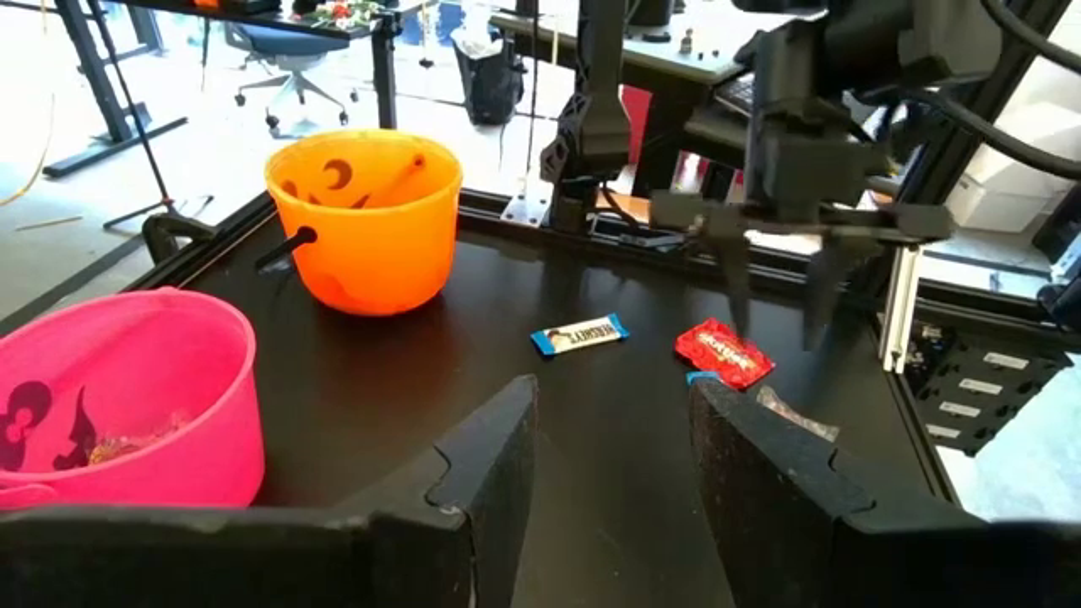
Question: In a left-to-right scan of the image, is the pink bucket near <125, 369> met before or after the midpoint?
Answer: before

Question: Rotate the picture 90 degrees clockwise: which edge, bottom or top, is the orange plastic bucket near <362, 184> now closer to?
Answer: top

